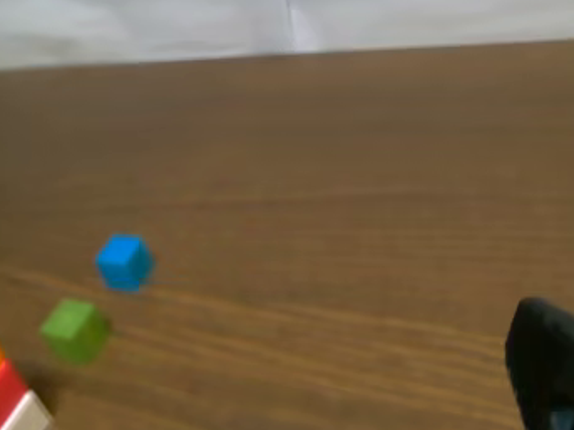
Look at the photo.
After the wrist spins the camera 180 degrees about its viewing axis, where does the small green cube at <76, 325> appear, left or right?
right

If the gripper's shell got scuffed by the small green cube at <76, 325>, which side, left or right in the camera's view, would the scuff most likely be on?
left

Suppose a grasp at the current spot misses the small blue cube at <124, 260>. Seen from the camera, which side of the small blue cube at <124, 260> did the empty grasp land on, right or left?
right

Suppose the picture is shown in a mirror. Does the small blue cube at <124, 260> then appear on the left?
no

